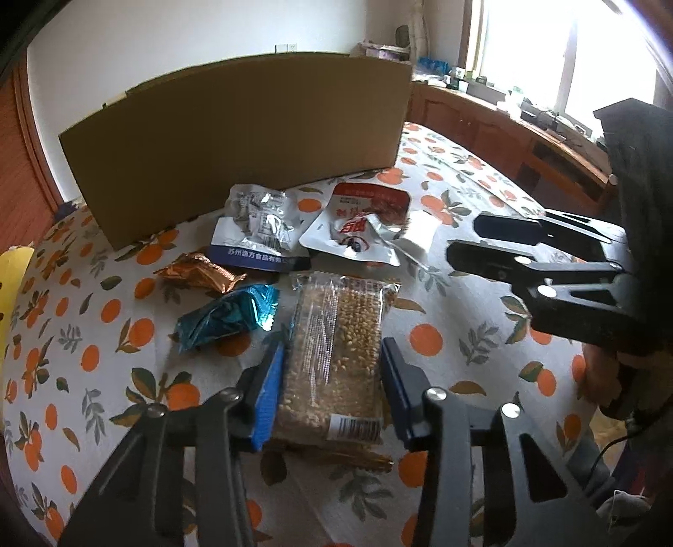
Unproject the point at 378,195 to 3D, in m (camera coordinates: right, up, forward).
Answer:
(0.035, 0.066, 0.197)

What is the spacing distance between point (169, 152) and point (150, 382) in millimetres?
155

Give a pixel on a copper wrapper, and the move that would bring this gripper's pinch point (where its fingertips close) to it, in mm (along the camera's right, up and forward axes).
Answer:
[202, 274], offset (-78, 37, 9)

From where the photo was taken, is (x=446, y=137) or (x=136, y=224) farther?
(x=446, y=137)

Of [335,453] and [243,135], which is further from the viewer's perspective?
[243,135]

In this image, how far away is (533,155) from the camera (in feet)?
2.819

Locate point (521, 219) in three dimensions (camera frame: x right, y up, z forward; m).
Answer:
(0.132, 0.042, 0.145)

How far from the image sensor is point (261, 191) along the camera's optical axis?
0.195 metres

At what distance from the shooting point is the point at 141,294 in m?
0.146

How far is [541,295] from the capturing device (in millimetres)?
82

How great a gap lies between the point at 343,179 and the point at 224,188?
11.6 centimetres

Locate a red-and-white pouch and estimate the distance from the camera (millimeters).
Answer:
(358, 223), 175 millimeters

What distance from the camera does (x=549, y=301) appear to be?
0.078 metres

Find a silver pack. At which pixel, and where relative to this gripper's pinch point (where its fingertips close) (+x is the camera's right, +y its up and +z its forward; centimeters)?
(261, 227), offset (-4.9, 6.9, 3.5)

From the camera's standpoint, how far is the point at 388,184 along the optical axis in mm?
246

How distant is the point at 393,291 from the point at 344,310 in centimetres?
3.2

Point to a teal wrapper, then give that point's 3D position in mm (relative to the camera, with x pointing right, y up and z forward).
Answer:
(227, 316), at (-54, -19, 122)

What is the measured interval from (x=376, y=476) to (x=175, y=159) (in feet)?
0.769

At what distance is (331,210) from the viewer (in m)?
0.207

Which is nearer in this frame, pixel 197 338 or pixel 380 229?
pixel 197 338

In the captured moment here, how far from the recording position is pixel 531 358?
0.131m
